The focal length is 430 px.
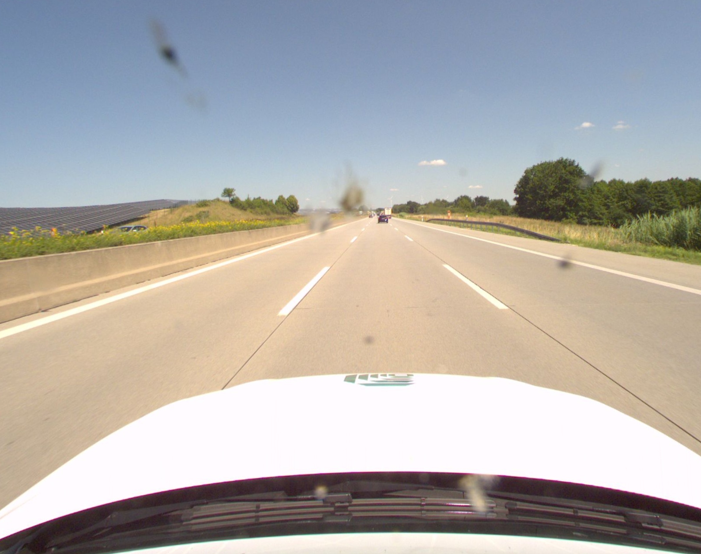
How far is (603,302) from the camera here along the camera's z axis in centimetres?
691

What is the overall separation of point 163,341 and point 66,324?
81.2 inches

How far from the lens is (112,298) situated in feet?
28.0

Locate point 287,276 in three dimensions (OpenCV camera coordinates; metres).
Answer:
(-1.56, -0.05, 10.94)

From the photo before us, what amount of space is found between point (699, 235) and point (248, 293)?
18218 mm

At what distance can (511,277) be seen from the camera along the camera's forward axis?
985cm

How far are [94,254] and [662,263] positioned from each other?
14353 millimetres

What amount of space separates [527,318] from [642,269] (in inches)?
262

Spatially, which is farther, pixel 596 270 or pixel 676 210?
pixel 676 210

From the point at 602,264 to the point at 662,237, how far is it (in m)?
10.2

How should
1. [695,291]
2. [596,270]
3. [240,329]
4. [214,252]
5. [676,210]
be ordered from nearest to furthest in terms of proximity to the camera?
[240,329]
[695,291]
[596,270]
[214,252]
[676,210]

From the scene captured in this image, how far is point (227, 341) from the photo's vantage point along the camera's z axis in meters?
5.42

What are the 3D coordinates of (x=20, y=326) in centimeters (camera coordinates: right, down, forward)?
(-468, 65, 654)

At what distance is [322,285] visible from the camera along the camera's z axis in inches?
371

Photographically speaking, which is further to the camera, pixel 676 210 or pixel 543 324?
pixel 676 210

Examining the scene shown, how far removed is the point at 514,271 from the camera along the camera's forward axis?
10.9 meters

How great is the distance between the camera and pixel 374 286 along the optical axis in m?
9.12

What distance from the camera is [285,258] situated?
15.3m

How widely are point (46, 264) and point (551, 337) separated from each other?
827 centimetres

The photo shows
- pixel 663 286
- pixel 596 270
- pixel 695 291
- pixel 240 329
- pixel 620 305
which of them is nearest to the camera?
pixel 240 329

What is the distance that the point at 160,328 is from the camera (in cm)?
621

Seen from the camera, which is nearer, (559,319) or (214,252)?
(559,319)

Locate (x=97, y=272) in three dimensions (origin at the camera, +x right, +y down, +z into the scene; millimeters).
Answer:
(-5203, -149, 9240)
